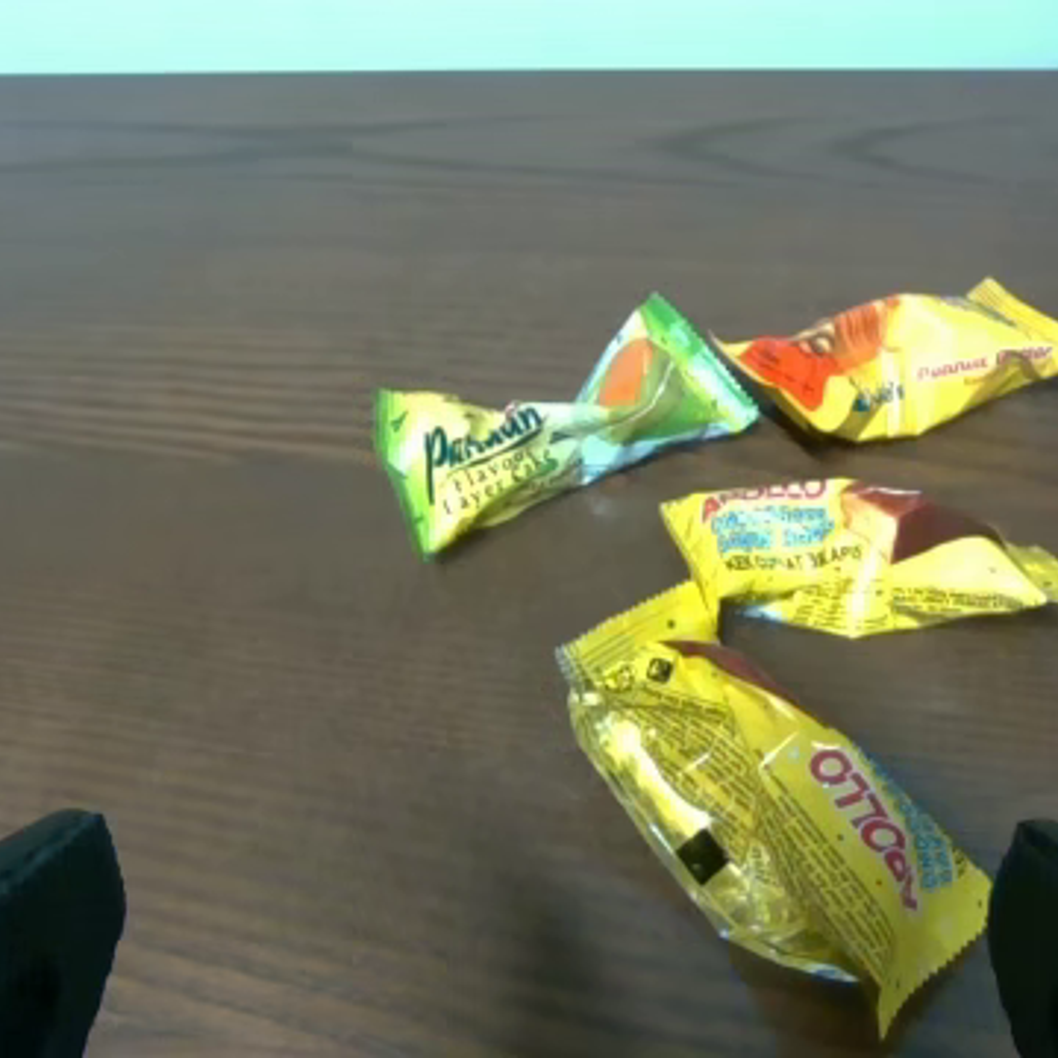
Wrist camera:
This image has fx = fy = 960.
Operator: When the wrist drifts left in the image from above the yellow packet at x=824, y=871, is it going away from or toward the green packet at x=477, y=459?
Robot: Toward.
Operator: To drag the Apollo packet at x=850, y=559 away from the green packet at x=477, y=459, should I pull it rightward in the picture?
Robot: Yes.
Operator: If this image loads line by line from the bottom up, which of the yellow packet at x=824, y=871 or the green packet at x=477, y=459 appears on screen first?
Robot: The yellow packet.
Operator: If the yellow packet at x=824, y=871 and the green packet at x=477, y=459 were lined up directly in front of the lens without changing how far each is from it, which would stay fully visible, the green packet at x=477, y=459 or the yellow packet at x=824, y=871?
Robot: The yellow packet.
